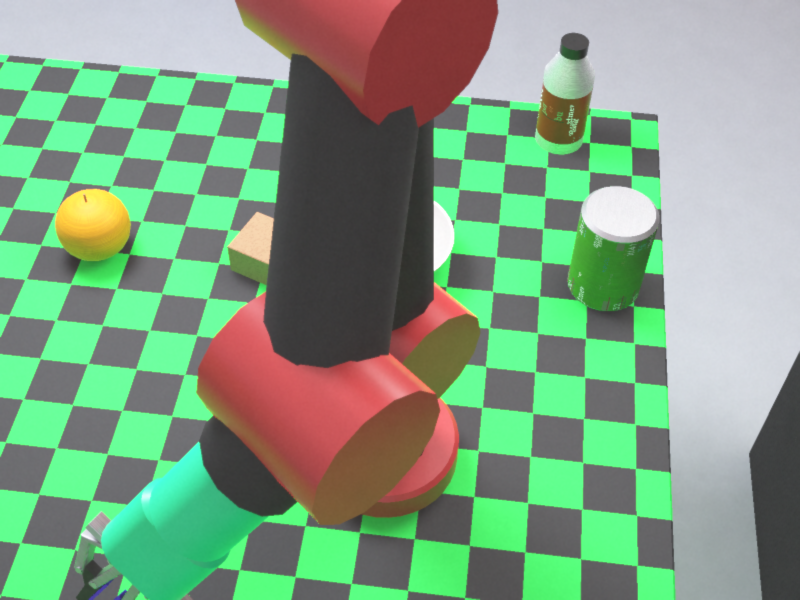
From the bottle @ [565, 97] to the can @ [612, 248] it is 0.23 m.
From the spot at [188, 471] to the spot at [122, 506] it is 0.31 m.
From the spot at [94, 525] to the spot at [672, 220] it is 1.64 m.
From the spot at [187, 334] to the spot at [441, 241] it is 0.27 m.
Comparing the can @ [612, 248] with the bottle @ [565, 97], the object at greater depth is the bottle.
